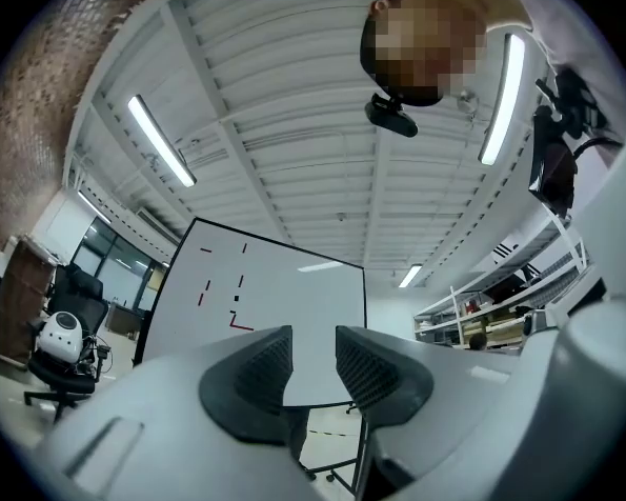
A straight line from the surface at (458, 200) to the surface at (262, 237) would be 266 centimetres long.
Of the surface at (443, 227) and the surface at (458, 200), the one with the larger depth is the surface at (443, 227).
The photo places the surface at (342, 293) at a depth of 100 centimetres.
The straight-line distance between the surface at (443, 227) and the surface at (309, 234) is 243 centimetres.
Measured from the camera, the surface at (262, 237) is 95 centimetres away.
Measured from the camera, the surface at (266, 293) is 81 centimetres away.
